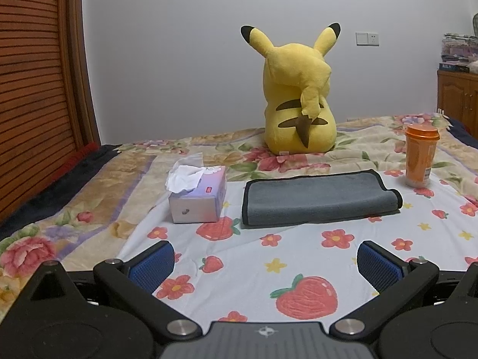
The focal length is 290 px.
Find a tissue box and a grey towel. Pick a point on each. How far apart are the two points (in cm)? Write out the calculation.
Tissue box: pixel (197, 194), depth ≈ 50.3 cm
Grey towel: pixel (319, 198), depth ≈ 54.8 cm
Gap in the image plane ≈ 22.6 cm
Depth gap = 54.8 − 50.3 = 4.5 cm
Distance = √(gap in the image plane² + depth gap²) = √(22.6² + 4.5²) = 23.0 cm
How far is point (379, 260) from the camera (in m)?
0.11
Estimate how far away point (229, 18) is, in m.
1.61
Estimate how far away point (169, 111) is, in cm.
181.2
